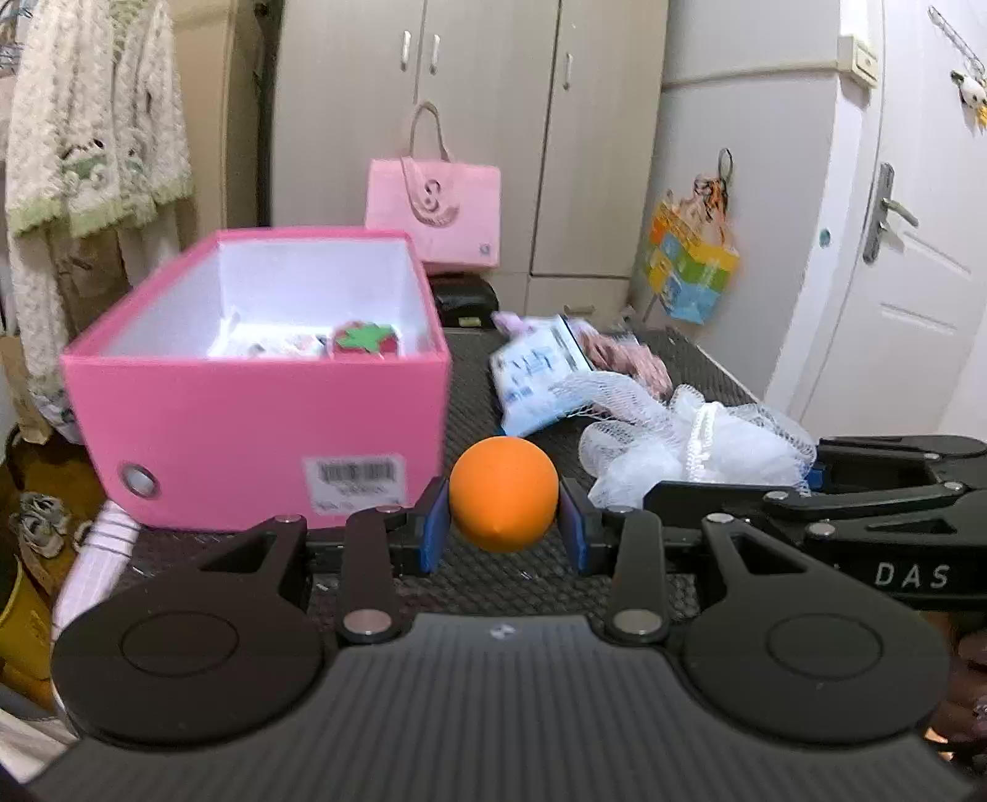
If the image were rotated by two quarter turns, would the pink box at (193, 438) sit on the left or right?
Right.

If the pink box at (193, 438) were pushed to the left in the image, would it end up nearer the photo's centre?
No.

